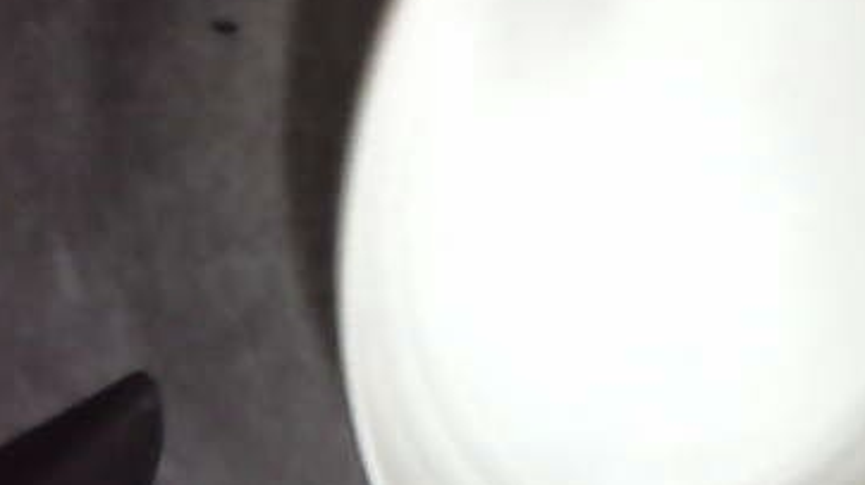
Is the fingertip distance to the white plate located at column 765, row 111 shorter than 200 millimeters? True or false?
True.
